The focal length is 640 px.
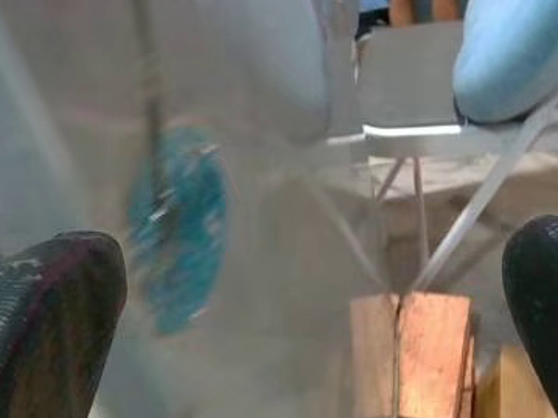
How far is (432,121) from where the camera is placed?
84.5cm

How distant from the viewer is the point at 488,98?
759 mm

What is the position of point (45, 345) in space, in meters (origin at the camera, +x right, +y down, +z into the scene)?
(-0.026, 0.015, 0.070)

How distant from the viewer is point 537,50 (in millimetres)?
691

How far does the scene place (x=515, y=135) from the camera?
0.809 m

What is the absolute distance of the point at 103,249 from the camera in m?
0.093

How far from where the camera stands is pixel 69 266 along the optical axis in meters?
0.079

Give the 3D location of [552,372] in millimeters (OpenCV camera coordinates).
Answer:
(38, 23, 87)

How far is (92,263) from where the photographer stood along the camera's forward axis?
0.087 meters

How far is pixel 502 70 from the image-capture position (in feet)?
2.385

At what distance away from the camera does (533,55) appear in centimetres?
69.6

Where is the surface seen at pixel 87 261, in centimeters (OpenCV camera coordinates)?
(-2.6, 0.7, 8.6)
